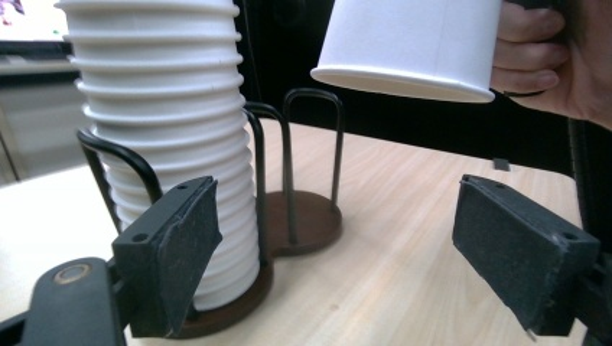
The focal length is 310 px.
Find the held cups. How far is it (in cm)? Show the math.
Position in the image: (412, 43)
Edge pixels: (325, 39), (493, 52)
Span in the image = sqrt((493 - 325)^2 + (52 - 39)^2) = 169 px
Actual span ≈ 7.2 cm
Distance = focal length * actual span / span in the image = 310 * 7.2 / 169 = 13.2 cm
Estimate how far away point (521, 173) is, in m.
0.448
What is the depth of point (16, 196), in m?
0.374
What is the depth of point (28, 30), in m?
1.310
